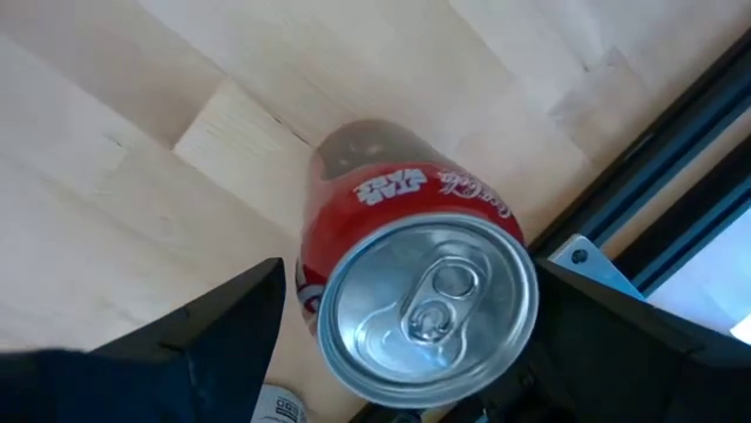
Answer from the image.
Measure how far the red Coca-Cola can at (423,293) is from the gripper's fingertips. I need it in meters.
That's about 0.028 meters.
